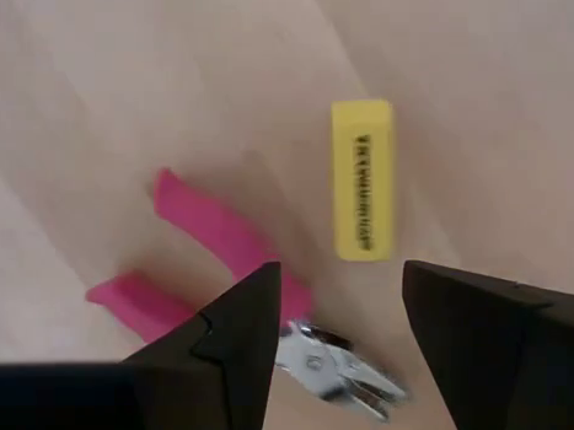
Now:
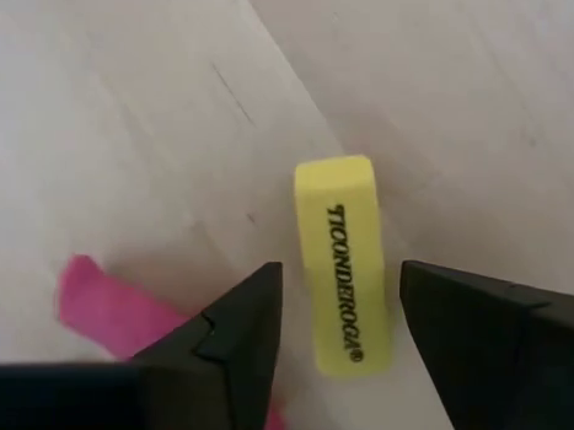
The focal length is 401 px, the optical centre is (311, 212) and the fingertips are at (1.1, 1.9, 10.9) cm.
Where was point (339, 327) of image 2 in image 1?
[356, 224]
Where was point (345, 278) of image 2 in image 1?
[365, 189]
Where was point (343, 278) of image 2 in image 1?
[363, 189]
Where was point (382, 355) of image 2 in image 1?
[389, 246]
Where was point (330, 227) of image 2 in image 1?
[357, 152]
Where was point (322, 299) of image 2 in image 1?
[344, 204]
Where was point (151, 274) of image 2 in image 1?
[217, 185]
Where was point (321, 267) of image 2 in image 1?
[347, 181]
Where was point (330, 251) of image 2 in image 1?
[355, 169]
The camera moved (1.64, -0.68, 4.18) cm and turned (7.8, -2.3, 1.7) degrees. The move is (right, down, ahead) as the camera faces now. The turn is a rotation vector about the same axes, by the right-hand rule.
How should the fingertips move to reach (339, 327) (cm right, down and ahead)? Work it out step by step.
In image 1: (356, 224)
Lens distortion: small
Corrected for the turn = (356, 224) rotated by (-7.8, 2.3, -1.7) degrees = (374, 278)
Parallax in y = 278 - 327 = -49 px
Pixels from centre = 278 - 212 = 66 px
Depth = (focal length * move down - pixels from centre * move ahead) / parallax = (401 * (-0.68) - 66 * 4.18) / (-49) = (-272.68 - 275.88) / (-49) = -548.56 / (-49) = 11.2 cm
Right of the camera = (x - centre x) * depth / focal length = (339 - 311) * 11.2 / 401 = 0.8 cm
Down from the camera = (y - centre y) * depth / focal length = (327 - 212) * 11.2 / 401 = 3.2 cm
From the fingertips = (right, down, depth) - fingertips = (0.8, 3.2, 11.2) - (1.1, 1.9, 10.9) = (-0.3, 1.3, 0.3) cm
Is that point where the fingertips would close? maybe
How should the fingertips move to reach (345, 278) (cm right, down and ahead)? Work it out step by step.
In image 1: (365, 189)
Lens distortion: small
Corrected for the turn = (365, 189) rotated by (-7.8, 2.3, -1.7) degrees = (382, 242)
Parallax in x = 382 - 345 = 37 px
Pixels from centre = 382 - 311 = 71 px
Depth = (focal length * move right - pixels from centre * move ahead) / parallax = (401 * 1.64 - 71 * 4.18) / 37 = (657.64 - 296.78) / 37 = 360.86 / 37 = 9.8 cm
Right of the camera = (x - centre x) * depth / focal length = (345 - 311) * 9.8 / 401 = 0.8 cm
Down from the camera = (y - centre y) * depth / focal length = (278 - 212) * 9.8 / 401 = 1.6 cm
From the fingertips = (right, down, depth) - fingertips = (0.8, 1.6, 9.8) - (1.1, 1.9, 10.9) = (-0.3, -0.3, -1.1) cm
Is that point where the fingertips would close? yes
